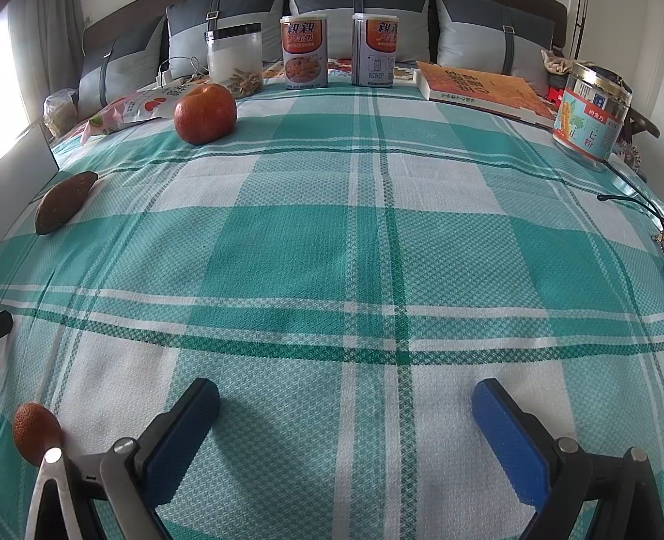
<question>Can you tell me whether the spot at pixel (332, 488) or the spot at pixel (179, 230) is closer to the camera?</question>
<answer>The spot at pixel (332, 488) is nearer.</answer>
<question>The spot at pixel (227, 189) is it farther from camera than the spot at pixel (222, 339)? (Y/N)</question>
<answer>Y</answer>
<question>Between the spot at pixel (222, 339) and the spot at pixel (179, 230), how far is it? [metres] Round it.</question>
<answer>Best guess: 0.09 m.</answer>
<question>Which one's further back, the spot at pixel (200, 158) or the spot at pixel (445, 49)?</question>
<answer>The spot at pixel (445, 49).</answer>
